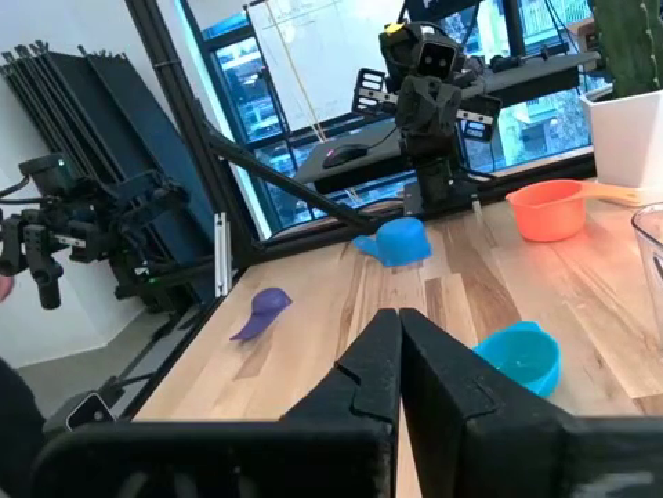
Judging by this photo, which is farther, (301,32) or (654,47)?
(301,32)

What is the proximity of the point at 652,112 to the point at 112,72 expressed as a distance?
293.6 cm

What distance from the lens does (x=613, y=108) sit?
0.505m

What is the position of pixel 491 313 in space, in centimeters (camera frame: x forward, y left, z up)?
(43.5, -15.9, -6.4)

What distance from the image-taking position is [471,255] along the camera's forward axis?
56.8 centimetres

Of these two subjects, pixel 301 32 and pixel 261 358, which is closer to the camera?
pixel 261 358

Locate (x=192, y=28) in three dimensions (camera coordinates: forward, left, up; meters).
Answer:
(3.286, 0.996, 1.588)

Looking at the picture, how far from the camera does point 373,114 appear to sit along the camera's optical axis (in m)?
0.574

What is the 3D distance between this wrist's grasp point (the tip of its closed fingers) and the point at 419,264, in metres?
0.496

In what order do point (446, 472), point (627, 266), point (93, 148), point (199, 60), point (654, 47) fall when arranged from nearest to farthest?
1. point (446, 472)
2. point (627, 266)
3. point (654, 47)
4. point (93, 148)
5. point (199, 60)

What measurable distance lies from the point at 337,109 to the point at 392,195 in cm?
249.4

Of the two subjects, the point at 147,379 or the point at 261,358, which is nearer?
the point at 261,358

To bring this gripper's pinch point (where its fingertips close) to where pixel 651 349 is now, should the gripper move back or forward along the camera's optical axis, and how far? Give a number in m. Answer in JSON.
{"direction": "forward", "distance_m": 0.212}

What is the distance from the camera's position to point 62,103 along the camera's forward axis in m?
2.483

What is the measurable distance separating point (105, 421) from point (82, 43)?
9.982 feet

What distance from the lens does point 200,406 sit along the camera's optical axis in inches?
17.85

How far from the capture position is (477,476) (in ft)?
0.177

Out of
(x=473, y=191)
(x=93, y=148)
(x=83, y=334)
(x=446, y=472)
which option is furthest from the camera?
(x=83, y=334)

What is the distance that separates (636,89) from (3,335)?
3.561 m

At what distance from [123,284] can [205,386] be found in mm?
488

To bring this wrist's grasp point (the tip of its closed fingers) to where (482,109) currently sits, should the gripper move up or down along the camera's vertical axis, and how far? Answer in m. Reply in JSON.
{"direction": "up", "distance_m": 0.195}

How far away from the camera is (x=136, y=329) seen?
302.4 cm

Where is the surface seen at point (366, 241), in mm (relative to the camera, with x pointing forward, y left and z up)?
(716, -58, 12)

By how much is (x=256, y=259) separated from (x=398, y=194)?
303 millimetres

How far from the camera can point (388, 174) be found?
111.3cm

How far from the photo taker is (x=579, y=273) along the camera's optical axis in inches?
17.61

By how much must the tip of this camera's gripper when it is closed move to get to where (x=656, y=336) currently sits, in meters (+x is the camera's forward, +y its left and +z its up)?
(0.221, -0.235, -0.049)
